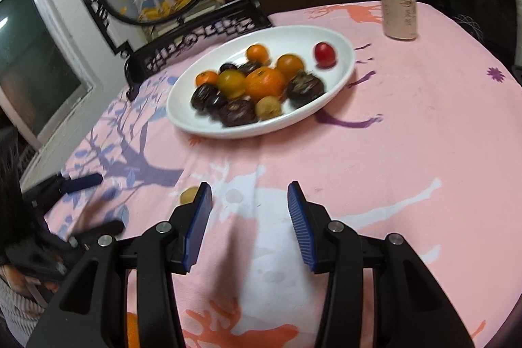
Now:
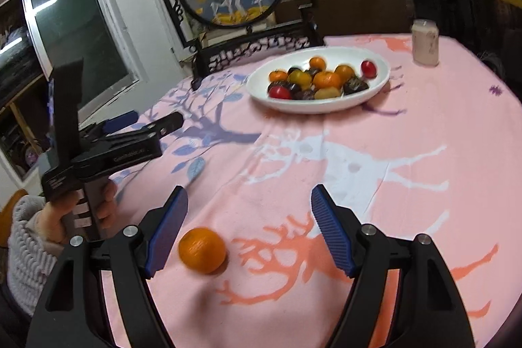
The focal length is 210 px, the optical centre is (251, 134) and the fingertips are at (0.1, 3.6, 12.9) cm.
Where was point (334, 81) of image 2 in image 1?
[272, 83]
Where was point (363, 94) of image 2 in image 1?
[315, 102]
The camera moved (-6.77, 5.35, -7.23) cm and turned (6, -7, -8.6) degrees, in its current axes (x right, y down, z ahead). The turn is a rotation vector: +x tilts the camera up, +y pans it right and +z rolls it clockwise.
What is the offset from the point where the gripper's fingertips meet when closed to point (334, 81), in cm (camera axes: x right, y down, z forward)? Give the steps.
Match in image 1: (272, 83)
Lens distortion: too large to triangulate
Estimated depth: about 28.5 cm
Right of the camera: about 12.3 cm
Down from the camera: about -7.8 cm
From the fingertips = (right, down, depth) - fingertips = (12.3, -7.8, 28.5) - (0.1, 3.6, 12.9) = (12.2, -11.4, 15.6) cm
Between the fingers? no
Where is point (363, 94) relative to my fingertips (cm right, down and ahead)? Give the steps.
Match in image 1: (315, 102)
Lens distortion: too large to triangulate
Estimated depth: about 23.4 cm
Right of the camera: about 14.2 cm
Down from the camera: about -5.1 cm
From the fingertips = (right, down, depth) - fingertips = (14.2, -5.1, 23.4) - (0.1, 3.6, 12.9) = (14.1, -8.7, 10.5) cm
Between the fingers? no
